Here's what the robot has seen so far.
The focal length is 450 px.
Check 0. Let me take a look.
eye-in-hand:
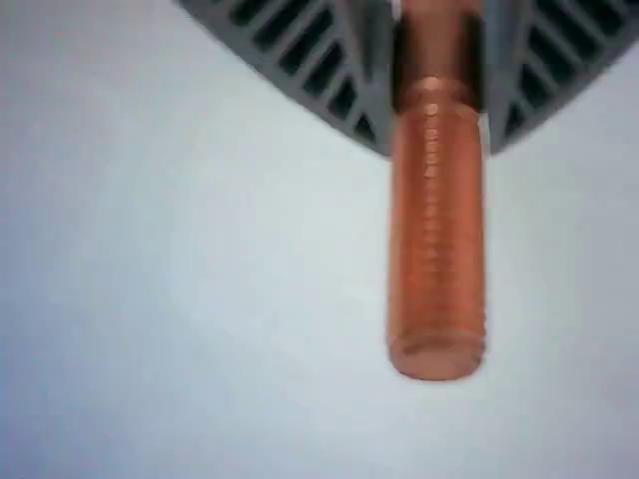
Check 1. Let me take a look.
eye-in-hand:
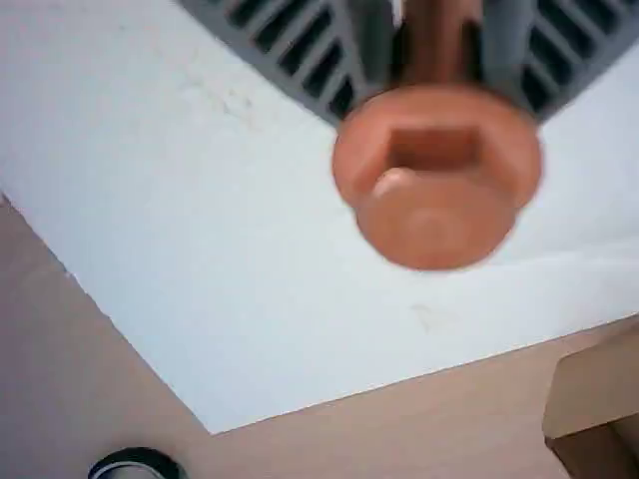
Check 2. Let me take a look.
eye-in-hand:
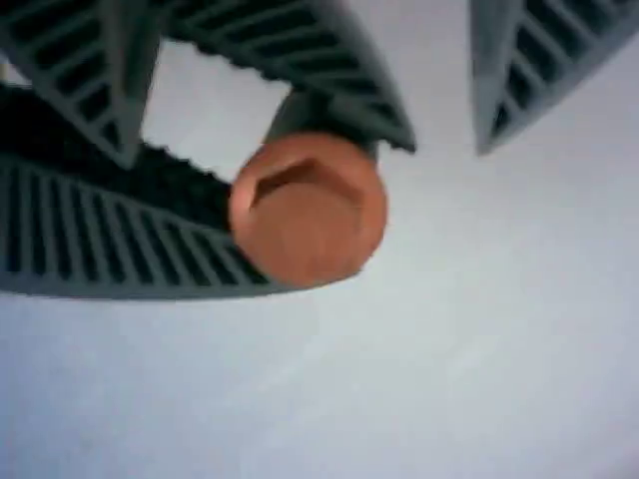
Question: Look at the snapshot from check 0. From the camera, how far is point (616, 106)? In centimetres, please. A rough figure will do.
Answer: ~18 centimetres

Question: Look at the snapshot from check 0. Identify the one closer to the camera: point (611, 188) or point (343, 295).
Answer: Point (611, 188)

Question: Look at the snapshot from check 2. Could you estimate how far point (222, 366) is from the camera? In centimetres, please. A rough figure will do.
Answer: ~24 centimetres

